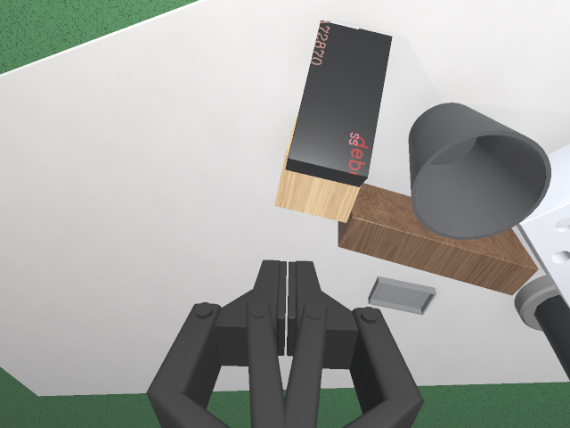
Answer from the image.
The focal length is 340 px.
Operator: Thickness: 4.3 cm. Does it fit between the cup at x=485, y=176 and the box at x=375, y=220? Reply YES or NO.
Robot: NO
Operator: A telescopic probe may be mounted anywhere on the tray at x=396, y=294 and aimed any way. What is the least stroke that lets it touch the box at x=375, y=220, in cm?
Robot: 7.8
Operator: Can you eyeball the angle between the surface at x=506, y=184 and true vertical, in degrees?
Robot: 8
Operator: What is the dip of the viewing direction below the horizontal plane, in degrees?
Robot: 54
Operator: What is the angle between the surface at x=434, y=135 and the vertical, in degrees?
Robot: 8
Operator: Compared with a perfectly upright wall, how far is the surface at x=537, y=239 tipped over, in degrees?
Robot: 90
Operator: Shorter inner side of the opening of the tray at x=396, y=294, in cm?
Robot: 3.9
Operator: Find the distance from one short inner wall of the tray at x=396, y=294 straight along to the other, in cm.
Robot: 7.0
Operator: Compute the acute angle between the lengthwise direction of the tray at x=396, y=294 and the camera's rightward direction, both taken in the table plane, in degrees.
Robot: 9
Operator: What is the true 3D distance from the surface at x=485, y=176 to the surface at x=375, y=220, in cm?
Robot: 10.1
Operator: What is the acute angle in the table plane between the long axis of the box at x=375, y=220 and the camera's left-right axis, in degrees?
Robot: 14
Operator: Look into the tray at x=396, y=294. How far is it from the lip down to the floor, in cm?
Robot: 0.8
